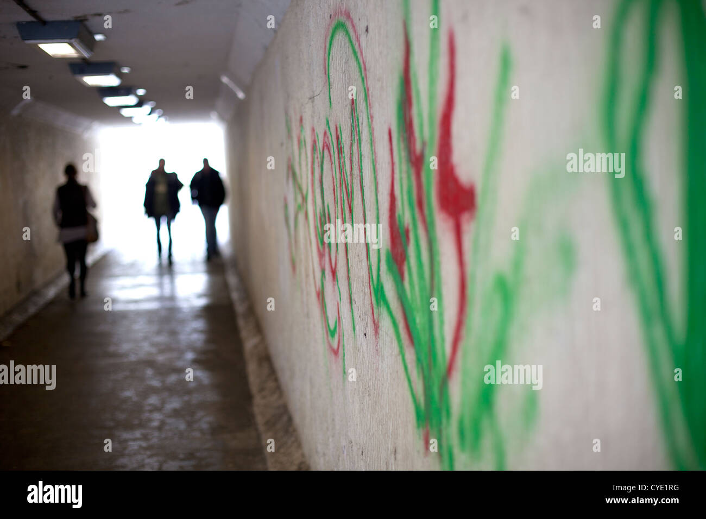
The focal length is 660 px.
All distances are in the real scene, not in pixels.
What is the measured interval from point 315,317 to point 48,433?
2.71m

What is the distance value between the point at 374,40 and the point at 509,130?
3.18 feet

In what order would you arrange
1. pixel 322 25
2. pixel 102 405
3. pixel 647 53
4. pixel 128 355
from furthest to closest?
pixel 128 355 → pixel 102 405 → pixel 322 25 → pixel 647 53

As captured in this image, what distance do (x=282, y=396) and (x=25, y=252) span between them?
6300mm

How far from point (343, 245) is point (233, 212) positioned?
1065 centimetres

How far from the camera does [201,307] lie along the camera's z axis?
371 inches

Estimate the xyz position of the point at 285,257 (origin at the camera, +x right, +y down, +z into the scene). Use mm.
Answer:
(-519, -19, 5090)

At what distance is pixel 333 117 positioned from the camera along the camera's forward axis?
3018 millimetres

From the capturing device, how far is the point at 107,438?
5.02m

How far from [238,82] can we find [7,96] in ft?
10.7

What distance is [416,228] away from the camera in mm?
1919

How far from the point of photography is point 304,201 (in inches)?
159

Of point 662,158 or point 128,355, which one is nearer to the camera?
point 662,158

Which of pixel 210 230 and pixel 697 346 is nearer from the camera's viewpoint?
pixel 697 346

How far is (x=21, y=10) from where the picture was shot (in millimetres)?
4816

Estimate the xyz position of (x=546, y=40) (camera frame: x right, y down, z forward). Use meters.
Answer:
(0.40, -0.46, 1.37)

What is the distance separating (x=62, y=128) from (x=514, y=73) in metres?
13.4

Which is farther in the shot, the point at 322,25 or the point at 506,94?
the point at 322,25

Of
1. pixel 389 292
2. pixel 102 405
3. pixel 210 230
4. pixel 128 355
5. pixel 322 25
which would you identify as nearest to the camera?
pixel 389 292

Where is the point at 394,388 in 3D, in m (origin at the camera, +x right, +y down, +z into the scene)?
(0.14, 0.45, 2.27)

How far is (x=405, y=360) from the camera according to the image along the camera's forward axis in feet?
6.88

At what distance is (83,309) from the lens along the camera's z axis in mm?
9391

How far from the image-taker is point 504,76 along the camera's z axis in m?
1.43
